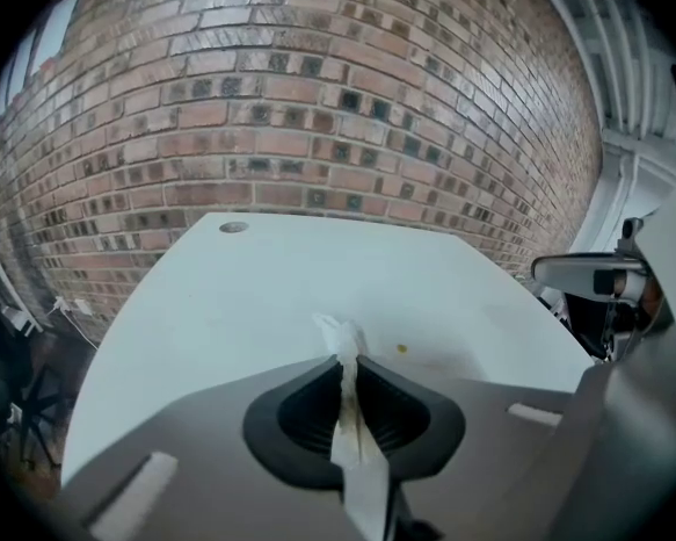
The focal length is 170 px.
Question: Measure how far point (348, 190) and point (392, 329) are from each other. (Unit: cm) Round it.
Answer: Approximately 36 centimeters.

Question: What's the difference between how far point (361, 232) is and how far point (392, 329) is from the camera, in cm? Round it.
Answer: Approximately 21 centimeters.

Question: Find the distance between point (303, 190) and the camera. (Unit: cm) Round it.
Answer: Approximately 40 centimeters.

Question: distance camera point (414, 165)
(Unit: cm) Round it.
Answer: Approximately 41 centimeters.

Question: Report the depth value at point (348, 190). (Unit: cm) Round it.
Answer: Approximately 42 centimeters.

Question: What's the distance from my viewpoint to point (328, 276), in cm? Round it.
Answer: Approximately 24 centimeters.

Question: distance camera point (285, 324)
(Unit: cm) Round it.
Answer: Approximately 17 centimeters.

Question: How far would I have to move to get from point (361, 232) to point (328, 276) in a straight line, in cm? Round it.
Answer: Approximately 19 centimeters.

